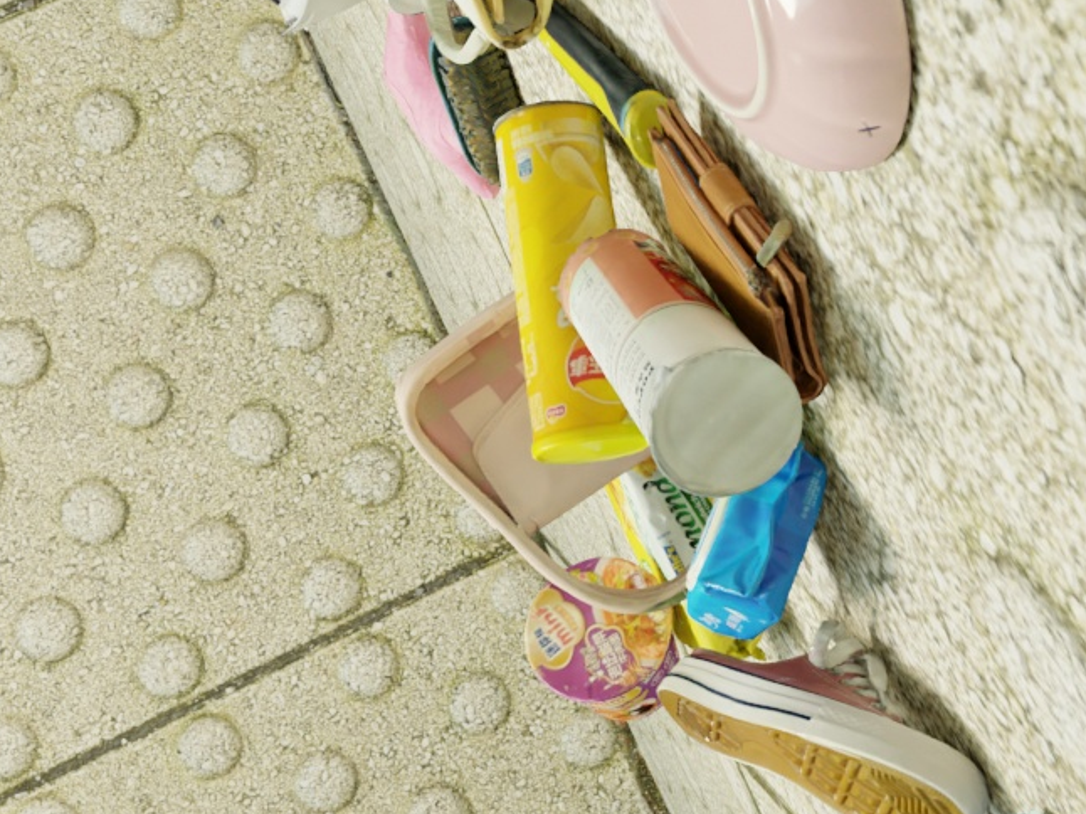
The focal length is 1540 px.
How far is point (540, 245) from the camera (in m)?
0.900
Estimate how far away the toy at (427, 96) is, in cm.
134.1
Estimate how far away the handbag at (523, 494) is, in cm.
103.5
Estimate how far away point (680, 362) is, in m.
0.747
